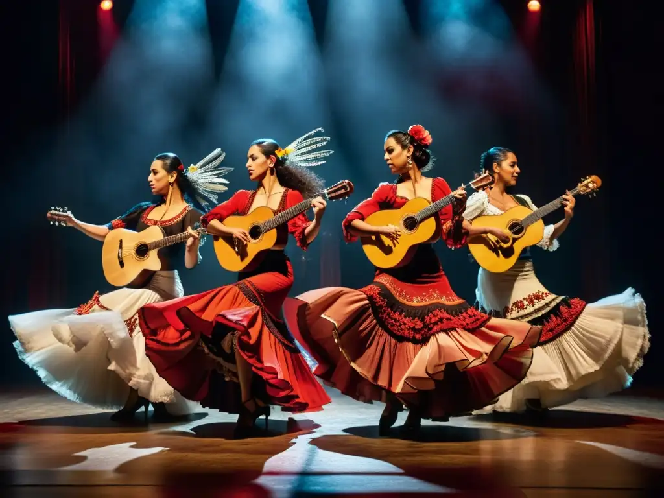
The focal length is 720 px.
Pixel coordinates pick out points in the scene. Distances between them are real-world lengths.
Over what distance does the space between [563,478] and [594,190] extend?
2.21m

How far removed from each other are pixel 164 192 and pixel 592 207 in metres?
3.36

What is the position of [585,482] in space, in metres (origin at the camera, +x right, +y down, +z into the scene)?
(0.94, 0.86, 2.67)

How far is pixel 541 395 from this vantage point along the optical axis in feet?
13.8

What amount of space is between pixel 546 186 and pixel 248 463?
3.88 m

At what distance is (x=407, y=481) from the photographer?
8.87 feet

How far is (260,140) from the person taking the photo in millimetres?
4203

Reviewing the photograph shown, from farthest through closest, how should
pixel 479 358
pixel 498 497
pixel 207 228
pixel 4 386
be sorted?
pixel 4 386 → pixel 207 228 → pixel 479 358 → pixel 498 497

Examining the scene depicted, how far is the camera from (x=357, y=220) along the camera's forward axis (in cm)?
376

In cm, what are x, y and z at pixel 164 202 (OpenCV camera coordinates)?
(-110, -30, 472)

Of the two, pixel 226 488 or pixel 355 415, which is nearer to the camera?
pixel 226 488

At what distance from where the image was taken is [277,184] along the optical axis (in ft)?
13.8

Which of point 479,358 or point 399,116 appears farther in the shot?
point 399,116

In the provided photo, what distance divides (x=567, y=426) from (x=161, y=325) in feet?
7.51

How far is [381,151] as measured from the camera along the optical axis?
6227 mm

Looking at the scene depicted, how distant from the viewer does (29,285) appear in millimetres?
6152

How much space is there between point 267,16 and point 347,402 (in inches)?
131

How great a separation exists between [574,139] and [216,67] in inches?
121

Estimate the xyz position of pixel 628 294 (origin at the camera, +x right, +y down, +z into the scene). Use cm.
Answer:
(176, 27, 429)

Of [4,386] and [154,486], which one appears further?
[4,386]

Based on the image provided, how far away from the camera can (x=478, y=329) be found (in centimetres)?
353

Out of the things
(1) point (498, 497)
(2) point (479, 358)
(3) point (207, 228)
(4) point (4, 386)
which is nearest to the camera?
(1) point (498, 497)

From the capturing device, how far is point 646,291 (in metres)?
5.95
